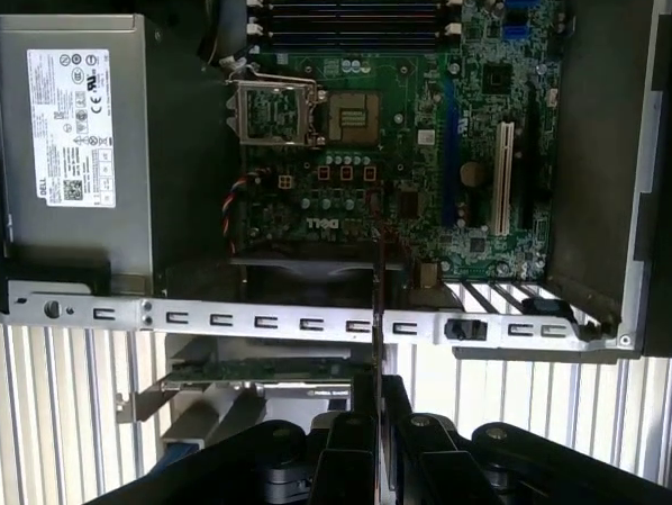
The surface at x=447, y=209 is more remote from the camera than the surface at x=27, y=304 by twelve centimetres.
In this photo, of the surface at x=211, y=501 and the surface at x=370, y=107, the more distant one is the surface at x=370, y=107.
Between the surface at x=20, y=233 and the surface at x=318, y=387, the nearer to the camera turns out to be the surface at x=20, y=233.
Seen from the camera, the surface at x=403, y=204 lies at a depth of thirty-five centimetres.
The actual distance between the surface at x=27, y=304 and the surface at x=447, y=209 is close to twenty-eight centimetres.
